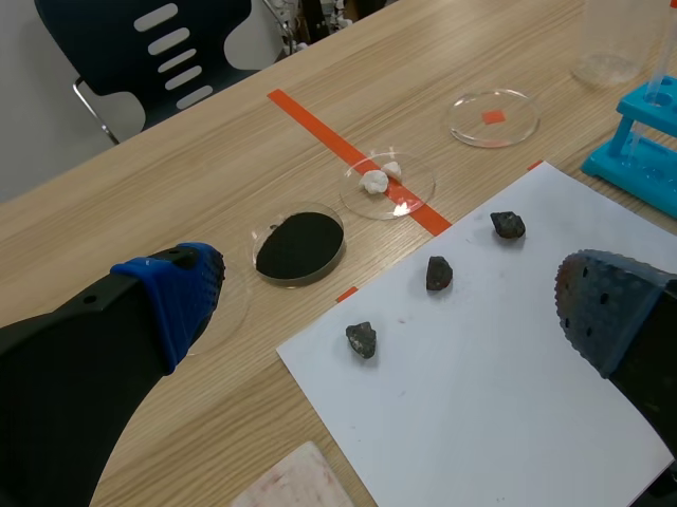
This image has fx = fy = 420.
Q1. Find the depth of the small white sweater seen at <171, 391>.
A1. No small white sweater in view.

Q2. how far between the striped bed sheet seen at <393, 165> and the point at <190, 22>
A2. Not in frame.

Q3. Are the camera and the point at <365, 242> less than 80 cm apart? Reply YES or NO.
A3. YES.

